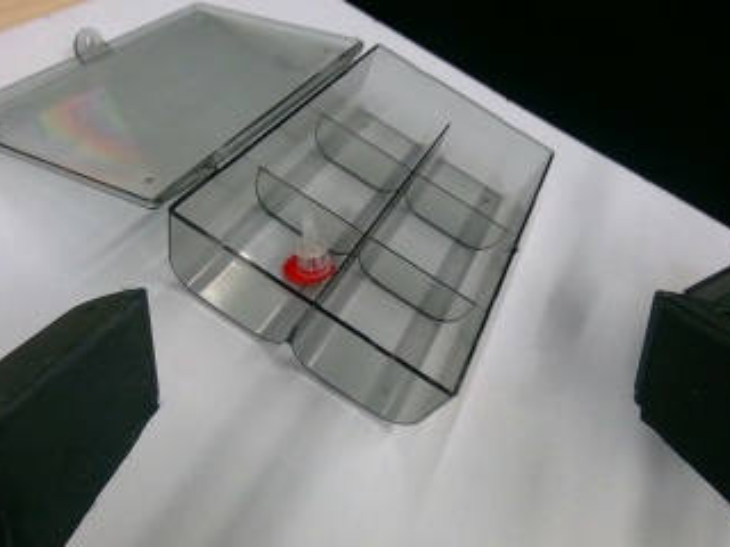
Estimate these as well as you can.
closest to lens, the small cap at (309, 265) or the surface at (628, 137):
the small cap at (309, 265)
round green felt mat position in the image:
not in the image
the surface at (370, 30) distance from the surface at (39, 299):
31 cm
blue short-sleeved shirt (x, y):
not found
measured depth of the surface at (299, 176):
27 cm
